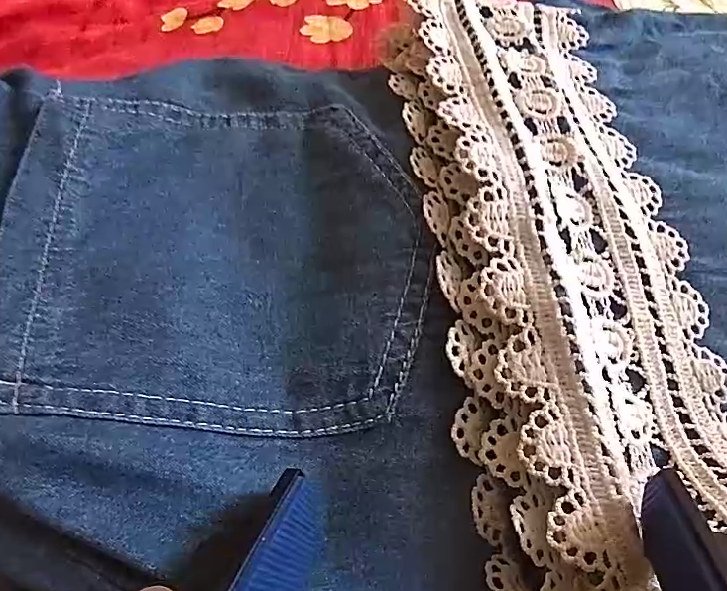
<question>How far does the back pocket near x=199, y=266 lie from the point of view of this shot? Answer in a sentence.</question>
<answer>It's about 0.148m away.</answer>
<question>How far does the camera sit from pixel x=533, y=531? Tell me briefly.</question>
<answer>Depth: 0.114m.</answer>
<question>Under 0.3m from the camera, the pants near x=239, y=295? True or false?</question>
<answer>True.</answer>
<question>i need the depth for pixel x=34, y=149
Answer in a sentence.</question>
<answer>I'd say 0.145m.</answer>
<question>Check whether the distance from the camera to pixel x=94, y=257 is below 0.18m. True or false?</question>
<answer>True.</answer>
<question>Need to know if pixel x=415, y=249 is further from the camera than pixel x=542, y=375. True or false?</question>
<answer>True.</answer>
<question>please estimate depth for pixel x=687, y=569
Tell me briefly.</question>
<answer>About 0.076m.</answer>
